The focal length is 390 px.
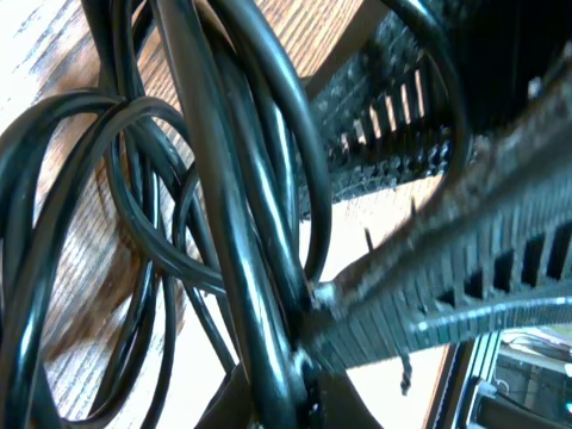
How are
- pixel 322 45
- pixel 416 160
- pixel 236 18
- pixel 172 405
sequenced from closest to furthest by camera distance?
pixel 236 18 → pixel 416 160 → pixel 172 405 → pixel 322 45

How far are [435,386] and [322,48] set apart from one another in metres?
0.277

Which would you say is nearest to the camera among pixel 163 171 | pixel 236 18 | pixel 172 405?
pixel 236 18

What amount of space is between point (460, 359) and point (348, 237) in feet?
0.587

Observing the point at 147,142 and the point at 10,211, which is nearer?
the point at 10,211

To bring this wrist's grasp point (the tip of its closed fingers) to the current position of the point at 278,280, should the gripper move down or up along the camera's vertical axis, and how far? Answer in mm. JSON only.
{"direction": "up", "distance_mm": 23}

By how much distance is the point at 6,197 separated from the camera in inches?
3.29

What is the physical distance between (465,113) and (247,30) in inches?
2.38

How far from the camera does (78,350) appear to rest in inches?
5.32

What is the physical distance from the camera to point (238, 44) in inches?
2.70

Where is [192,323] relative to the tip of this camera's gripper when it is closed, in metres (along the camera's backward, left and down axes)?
(-0.068, 0.042, 0.012)

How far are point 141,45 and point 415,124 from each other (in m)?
0.099

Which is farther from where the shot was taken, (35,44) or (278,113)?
(35,44)

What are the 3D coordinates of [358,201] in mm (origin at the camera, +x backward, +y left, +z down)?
(-231, -43, -7)

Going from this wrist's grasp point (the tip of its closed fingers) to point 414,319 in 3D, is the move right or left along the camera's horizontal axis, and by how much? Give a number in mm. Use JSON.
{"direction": "right", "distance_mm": 18}

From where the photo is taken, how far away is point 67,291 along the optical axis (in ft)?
0.432

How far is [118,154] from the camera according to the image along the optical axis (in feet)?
0.409

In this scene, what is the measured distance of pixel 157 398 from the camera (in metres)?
0.153

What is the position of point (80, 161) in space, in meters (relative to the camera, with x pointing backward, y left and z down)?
(-0.097, 0.051, -0.013)

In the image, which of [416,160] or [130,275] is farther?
[130,275]

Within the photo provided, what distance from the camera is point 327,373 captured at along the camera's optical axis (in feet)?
0.230

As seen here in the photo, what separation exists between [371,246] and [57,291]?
0.528ft

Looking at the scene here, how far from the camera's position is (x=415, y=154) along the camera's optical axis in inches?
4.15

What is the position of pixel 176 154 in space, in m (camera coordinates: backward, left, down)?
(-0.135, 0.037, -0.021)

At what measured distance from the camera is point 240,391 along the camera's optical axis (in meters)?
0.065

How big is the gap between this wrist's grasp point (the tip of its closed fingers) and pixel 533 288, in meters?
0.054
